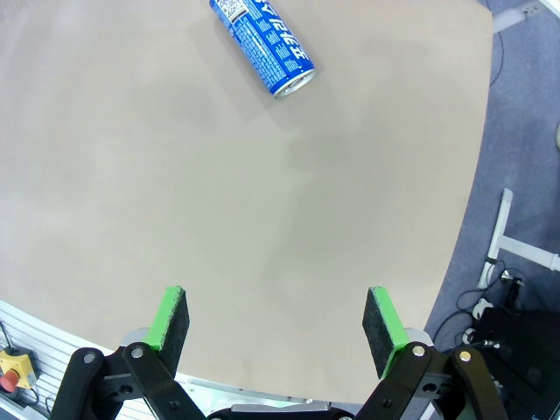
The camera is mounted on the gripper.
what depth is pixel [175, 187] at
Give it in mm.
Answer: 329
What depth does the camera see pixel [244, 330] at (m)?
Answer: 0.357
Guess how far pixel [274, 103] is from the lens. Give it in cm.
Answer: 32.3
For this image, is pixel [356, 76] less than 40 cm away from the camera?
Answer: yes
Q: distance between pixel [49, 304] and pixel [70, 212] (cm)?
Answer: 14.1
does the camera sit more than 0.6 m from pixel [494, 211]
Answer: yes
